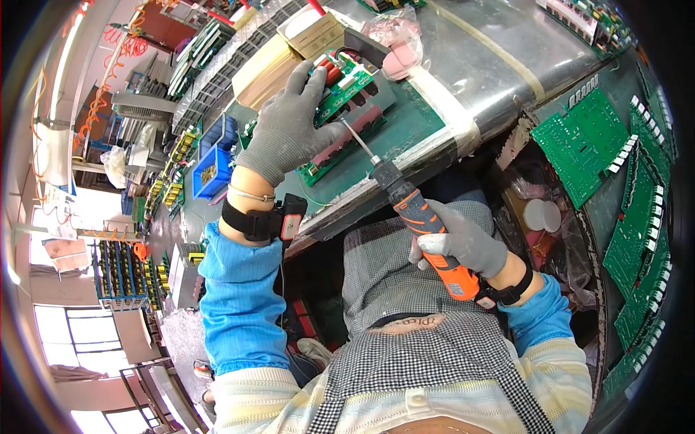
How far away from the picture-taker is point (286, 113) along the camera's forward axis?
0.757 ft

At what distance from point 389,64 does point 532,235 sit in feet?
2.087

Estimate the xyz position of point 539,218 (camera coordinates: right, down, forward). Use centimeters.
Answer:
(58.4, 1.3, 48.1)

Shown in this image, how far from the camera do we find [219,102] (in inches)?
24.64

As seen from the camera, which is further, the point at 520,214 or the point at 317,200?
the point at 520,214

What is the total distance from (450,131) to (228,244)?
327 mm

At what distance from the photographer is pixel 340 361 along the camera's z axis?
0.232 metres

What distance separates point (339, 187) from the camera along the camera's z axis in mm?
370

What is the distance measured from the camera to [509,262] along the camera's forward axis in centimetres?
23.3

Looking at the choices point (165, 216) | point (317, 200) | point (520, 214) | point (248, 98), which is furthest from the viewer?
point (165, 216)

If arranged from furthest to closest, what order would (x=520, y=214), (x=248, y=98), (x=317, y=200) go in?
(x=520, y=214), (x=248, y=98), (x=317, y=200)

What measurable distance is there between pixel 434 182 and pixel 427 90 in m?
0.291

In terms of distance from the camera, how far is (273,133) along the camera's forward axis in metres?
0.227

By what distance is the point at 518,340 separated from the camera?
239 mm

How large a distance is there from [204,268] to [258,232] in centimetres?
8.5

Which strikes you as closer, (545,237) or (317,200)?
(317,200)

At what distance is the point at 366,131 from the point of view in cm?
34.6

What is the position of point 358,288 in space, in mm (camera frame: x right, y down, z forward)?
(31, 175, 505)

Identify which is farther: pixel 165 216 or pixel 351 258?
pixel 165 216

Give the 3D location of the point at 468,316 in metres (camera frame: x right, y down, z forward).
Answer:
(0.170, 0.142, 0.249)

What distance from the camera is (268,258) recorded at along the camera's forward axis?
0.810 ft

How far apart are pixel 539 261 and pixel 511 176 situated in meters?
0.292

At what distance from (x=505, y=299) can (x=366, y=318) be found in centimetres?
26.9
